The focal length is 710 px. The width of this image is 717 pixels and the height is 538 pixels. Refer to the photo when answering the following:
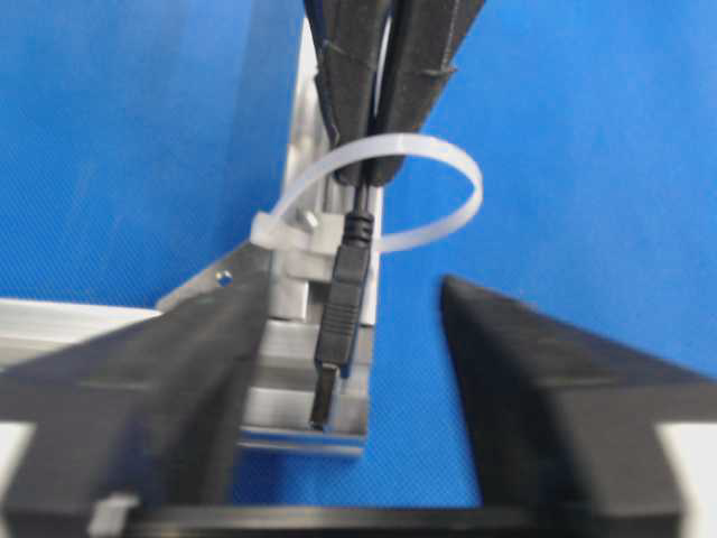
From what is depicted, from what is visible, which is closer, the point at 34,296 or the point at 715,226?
the point at 34,296

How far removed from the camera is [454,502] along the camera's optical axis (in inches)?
7.68

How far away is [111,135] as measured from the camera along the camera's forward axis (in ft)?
0.787

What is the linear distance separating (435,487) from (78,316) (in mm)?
106

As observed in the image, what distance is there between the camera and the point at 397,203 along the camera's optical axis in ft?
0.771

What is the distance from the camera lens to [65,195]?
0.229 meters

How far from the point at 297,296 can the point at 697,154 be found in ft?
0.518

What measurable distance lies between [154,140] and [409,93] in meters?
0.127

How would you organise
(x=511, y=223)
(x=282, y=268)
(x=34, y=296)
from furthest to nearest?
1. (x=511, y=223)
2. (x=34, y=296)
3. (x=282, y=268)

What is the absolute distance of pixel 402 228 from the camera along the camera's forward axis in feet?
0.759

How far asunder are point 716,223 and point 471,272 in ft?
0.288

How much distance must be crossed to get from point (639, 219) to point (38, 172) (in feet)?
0.652

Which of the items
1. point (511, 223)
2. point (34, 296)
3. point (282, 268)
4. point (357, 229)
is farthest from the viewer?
point (511, 223)

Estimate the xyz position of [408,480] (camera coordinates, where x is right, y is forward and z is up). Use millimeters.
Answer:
(17, 197, -60)

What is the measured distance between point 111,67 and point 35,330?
0.365ft

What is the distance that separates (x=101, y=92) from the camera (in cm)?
24.7

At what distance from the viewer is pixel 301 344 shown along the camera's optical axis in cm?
18.4

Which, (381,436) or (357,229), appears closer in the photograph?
(357,229)

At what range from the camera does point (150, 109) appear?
245 millimetres

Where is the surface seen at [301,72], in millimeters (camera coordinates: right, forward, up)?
(-14, 231, 62)

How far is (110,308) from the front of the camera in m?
0.184

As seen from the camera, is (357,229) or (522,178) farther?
(522,178)

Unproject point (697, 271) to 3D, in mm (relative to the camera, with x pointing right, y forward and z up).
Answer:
(114, 230, -2)
